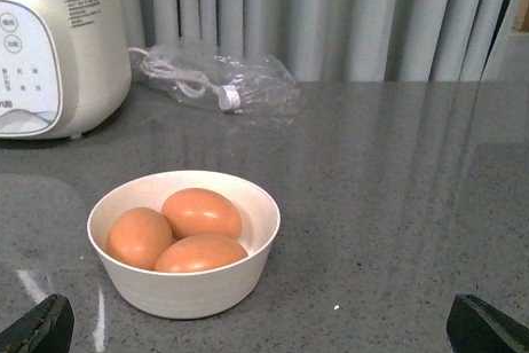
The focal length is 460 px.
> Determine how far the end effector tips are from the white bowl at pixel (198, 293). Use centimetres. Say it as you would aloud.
fifteen centimetres
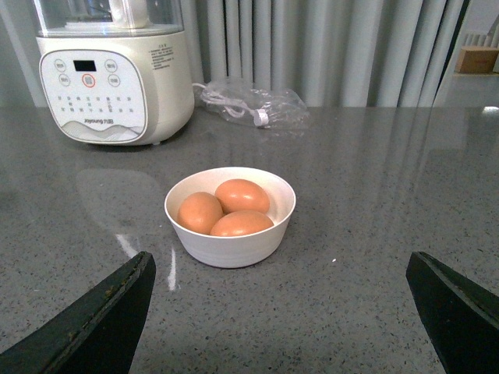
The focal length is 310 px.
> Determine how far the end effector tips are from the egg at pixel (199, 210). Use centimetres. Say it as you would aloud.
eighteen centimetres
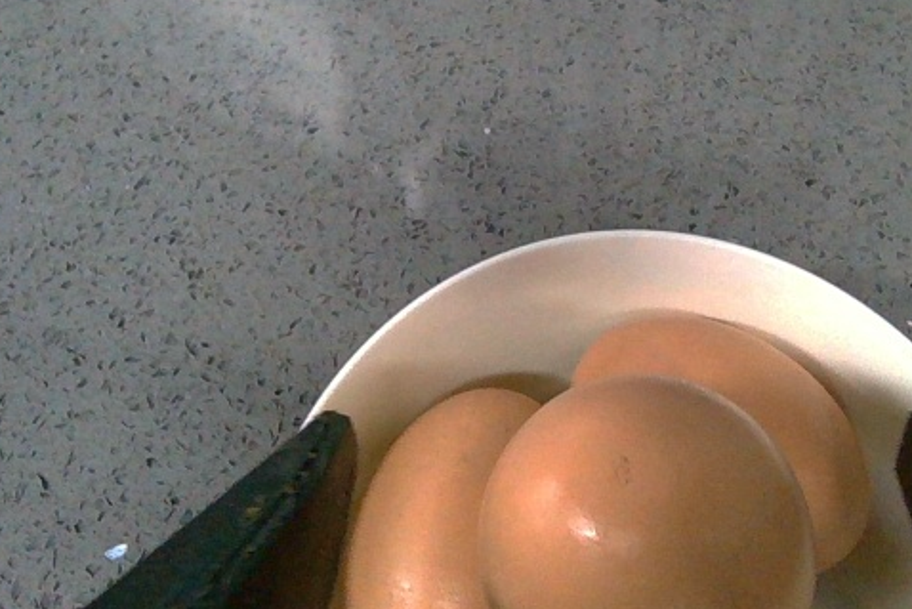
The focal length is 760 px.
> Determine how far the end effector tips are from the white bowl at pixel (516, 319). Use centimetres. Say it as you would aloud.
four centimetres
